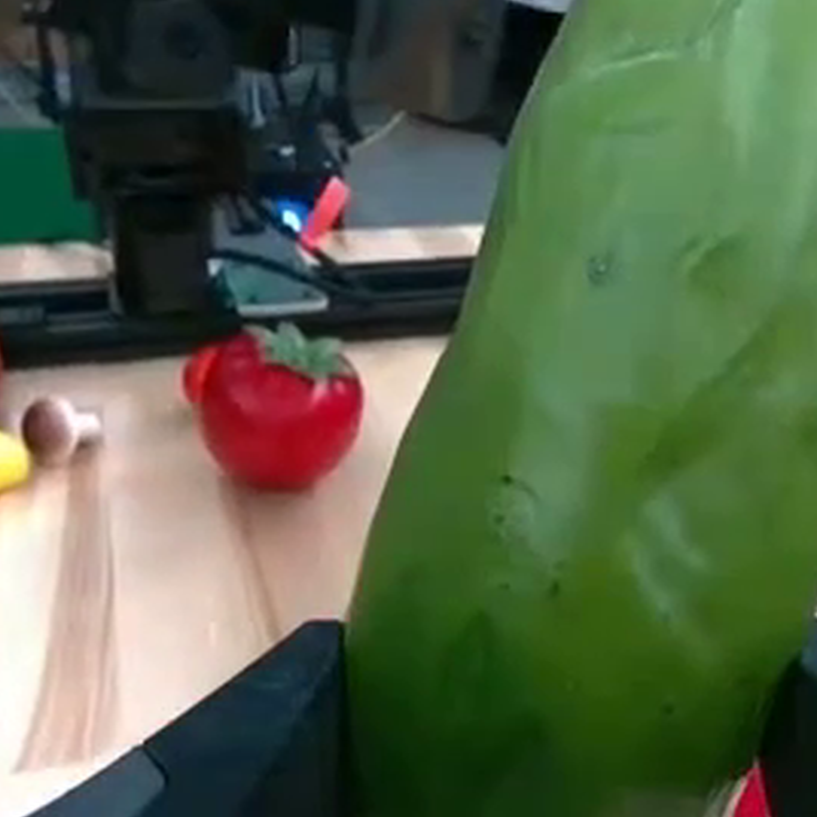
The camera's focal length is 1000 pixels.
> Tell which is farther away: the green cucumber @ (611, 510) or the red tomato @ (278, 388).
The red tomato.
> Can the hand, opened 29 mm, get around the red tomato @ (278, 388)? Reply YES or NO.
NO.
